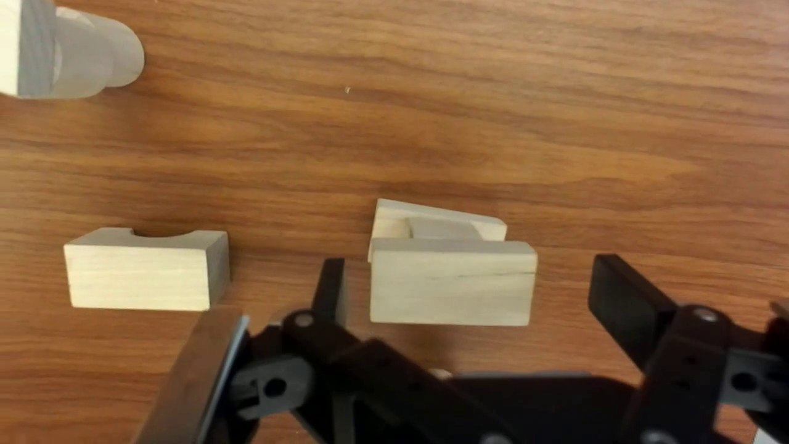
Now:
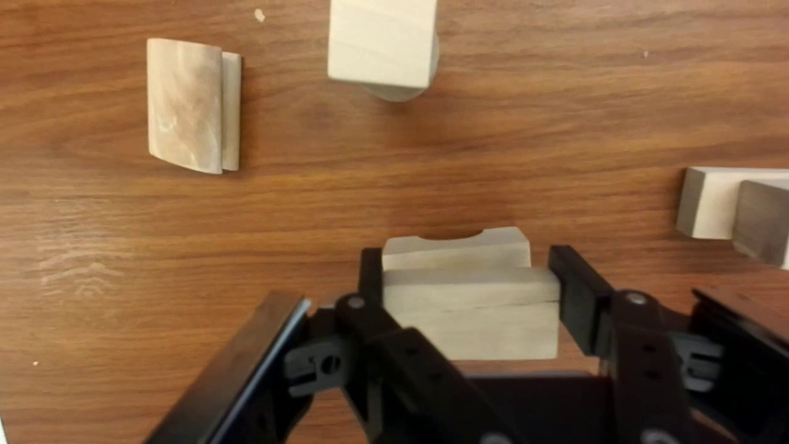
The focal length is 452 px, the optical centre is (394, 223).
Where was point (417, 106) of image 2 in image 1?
[133, 101]
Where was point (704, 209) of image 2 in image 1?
[376, 239]
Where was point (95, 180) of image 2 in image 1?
out of view
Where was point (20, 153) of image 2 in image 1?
out of view
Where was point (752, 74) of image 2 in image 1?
[436, 125]
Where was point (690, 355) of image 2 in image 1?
on the gripper
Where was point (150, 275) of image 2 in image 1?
out of view
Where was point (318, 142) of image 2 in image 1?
[30, 121]
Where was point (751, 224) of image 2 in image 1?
hidden
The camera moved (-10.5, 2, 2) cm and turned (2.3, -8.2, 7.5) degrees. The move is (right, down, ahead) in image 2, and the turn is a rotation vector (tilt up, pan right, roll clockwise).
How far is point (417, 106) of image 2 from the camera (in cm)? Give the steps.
Same point in image 1: (133, 101)
Lens distortion: small
With the camera's turn undone = (133, 101) rotated by (-2.3, 8.2, -7.5) degrees = (204, 156)
Disparity in x = 204 - 417 = -213 px
Pixels from centre = 204 - 394 = -190 px
Depth = (focal length · move right - pixels from centre · move ahead) / disparity = (452 · (-10.5) - (-190) · 2) / (-213) = (-4746 - (-380)) / (-213) = -4366 / (-213) = 20.5 cm
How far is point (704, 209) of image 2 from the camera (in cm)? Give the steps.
Same point in image 1: (376, 239)
Lens distortion: small
With the camera's turn undone = (376, 239) rotated by (-2.3, 8.2, -7.5) degrees = (444, 255)
Disparity in x = 444 - 704 = -260 px
Pixels from centre = 444 - 394 = 50 px
Depth = (focal length · move right - pixels from centre · move ahead) / disparity = (452 · (-10.5) - 50 · 2) / (-260) = (-4746 - 100) / (-260) = -4846 / (-260) = 18.6 cm
